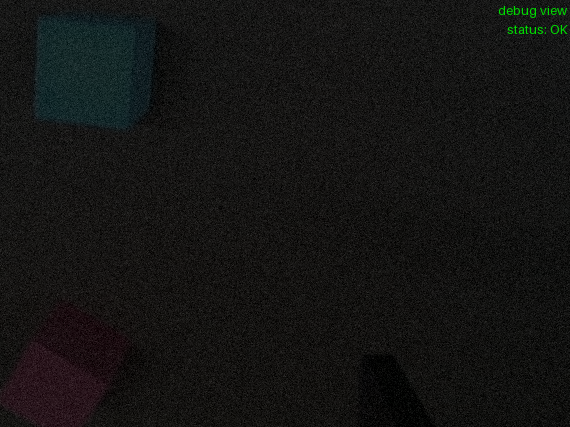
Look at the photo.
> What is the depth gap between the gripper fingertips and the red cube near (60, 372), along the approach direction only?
0.283 meters
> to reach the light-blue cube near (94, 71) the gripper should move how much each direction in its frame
0.053 meters left, 0.076 meters up, 0.242 meters forward
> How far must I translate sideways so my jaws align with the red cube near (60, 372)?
0.086 meters left
